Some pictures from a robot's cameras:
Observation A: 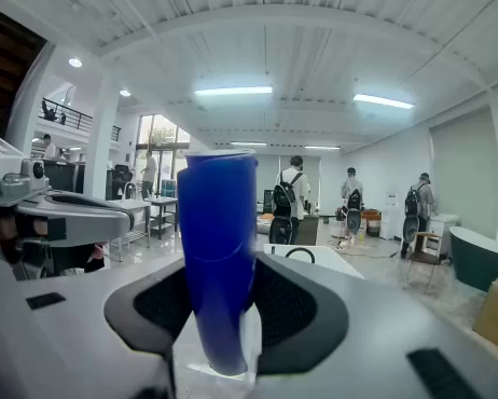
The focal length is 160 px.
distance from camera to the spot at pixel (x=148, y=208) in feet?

8.7ft.

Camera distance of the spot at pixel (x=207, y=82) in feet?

7.4ft.

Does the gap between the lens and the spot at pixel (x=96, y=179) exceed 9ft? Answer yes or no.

No.

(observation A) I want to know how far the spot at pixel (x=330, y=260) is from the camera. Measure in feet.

4.7ft.

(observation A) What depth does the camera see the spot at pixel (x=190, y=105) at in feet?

9.8ft.

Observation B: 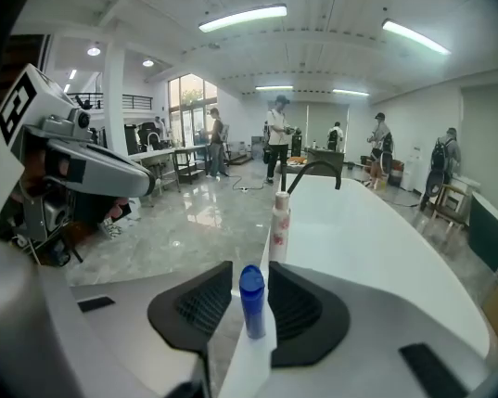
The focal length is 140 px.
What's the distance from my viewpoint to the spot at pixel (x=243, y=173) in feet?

12.1ft.

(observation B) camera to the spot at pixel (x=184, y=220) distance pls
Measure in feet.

5.5ft.

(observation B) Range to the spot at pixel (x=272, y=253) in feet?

1.1ft.

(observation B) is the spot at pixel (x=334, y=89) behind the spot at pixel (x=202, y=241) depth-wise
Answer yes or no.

Yes.

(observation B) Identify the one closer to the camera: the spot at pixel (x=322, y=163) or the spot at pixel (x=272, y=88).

The spot at pixel (x=322, y=163).

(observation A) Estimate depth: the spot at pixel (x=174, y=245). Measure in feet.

9.3ft.

